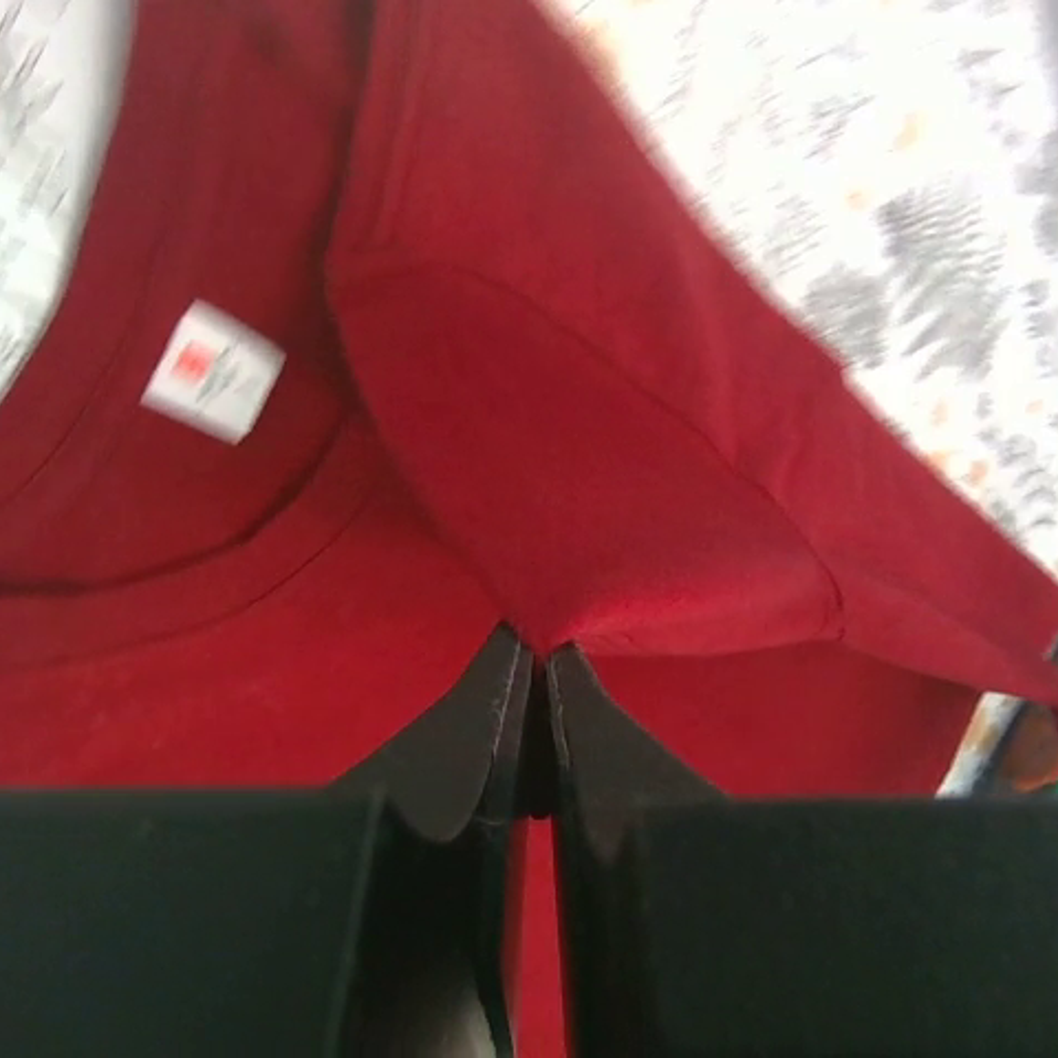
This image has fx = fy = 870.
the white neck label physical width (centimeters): 2.8
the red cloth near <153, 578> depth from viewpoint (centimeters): 22.7
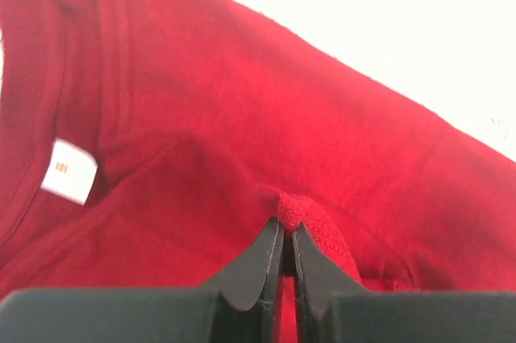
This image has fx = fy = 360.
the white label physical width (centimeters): 2.3
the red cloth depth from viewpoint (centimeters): 20.9
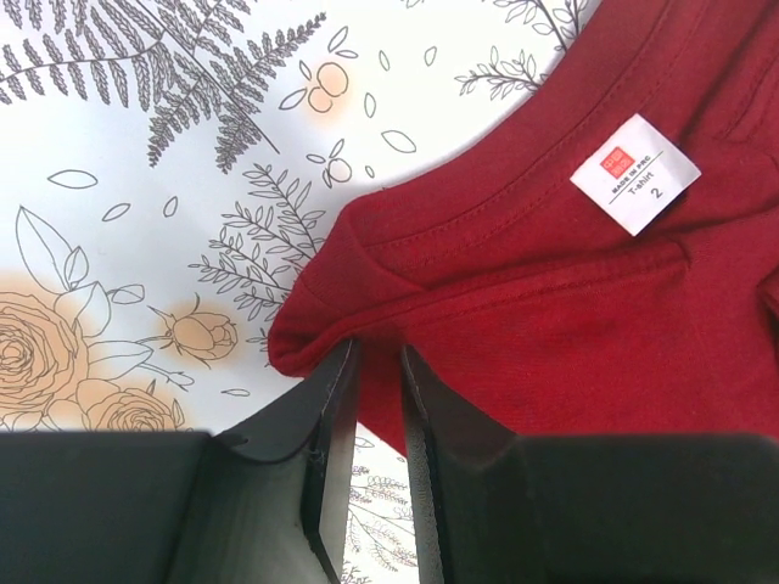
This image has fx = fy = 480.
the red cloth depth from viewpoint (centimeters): 14.9
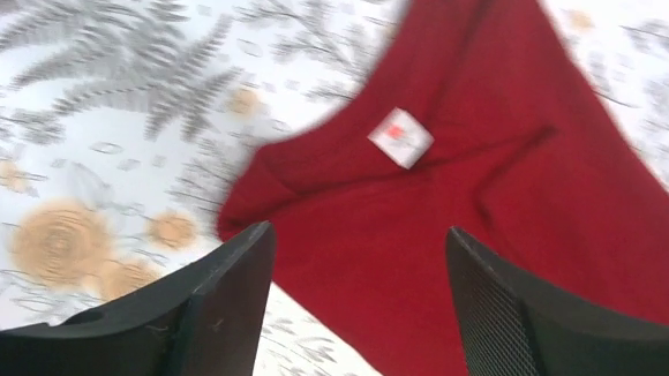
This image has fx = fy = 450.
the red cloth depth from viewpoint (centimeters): 29.6
